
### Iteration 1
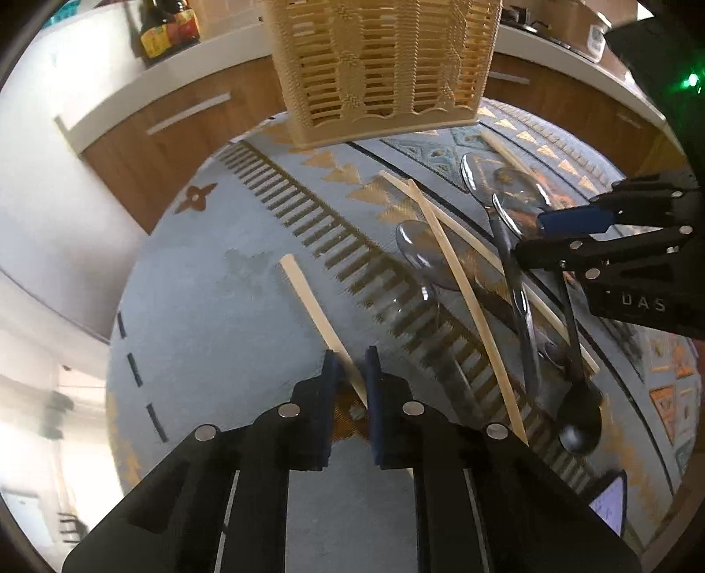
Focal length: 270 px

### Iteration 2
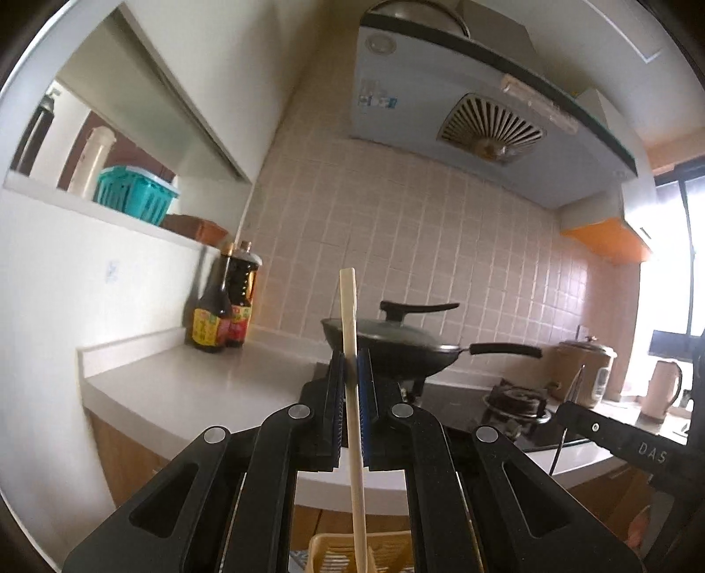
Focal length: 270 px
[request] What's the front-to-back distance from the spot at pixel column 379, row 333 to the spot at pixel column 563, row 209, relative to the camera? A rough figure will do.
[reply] 40 cm
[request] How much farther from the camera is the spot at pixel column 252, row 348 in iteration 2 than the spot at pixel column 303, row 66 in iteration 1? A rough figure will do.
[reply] 57 cm
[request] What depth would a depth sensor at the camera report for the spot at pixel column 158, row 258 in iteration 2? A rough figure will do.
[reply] 43 cm
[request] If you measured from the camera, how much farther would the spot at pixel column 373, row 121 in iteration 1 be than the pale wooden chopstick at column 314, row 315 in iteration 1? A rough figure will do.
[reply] 5 cm
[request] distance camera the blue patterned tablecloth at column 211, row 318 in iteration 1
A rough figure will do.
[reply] 14 cm
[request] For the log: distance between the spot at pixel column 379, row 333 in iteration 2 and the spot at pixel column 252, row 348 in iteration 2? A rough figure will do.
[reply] 41 cm
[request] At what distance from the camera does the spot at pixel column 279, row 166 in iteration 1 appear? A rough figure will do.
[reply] 19 cm
